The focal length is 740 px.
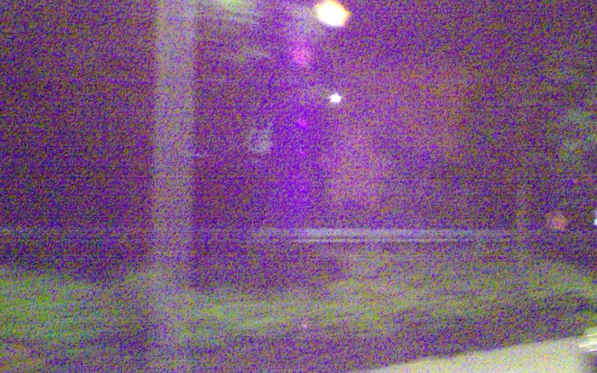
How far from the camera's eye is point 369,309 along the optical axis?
11.5 metres

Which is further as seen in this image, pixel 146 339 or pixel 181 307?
pixel 181 307

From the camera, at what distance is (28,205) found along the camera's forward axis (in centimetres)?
1944

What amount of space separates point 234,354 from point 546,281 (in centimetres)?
952

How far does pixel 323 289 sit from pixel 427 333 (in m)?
1.81

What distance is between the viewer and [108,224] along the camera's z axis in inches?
521

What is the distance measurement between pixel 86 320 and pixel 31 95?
14.6 metres

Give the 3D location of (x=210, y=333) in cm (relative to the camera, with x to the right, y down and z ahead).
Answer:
(-111, 178, 921)

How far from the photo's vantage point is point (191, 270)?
37.5ft

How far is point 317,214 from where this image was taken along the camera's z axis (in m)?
24.9

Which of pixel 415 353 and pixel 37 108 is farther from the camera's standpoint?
pixel 37 108

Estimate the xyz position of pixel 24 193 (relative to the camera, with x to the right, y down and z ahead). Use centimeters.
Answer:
(-717, 19, 1938)

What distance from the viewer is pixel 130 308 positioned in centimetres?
908

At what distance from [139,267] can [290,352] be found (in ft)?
8.11

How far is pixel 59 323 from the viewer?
27.6 ft

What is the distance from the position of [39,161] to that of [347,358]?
12.9 meters

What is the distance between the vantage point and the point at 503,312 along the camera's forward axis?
14.2 meters

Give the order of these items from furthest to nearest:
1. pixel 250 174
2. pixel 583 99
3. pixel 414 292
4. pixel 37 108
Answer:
pixel 250 174, pixel 37 108, pixel 583 99, pixel 414 292

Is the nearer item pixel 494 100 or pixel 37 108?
pixel 494 100

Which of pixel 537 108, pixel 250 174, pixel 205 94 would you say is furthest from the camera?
pixel 250 174

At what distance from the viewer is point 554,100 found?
15.6 m

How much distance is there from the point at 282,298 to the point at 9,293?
3.85 meters

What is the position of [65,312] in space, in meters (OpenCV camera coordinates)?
(-2.80, 1.46, 8.80)
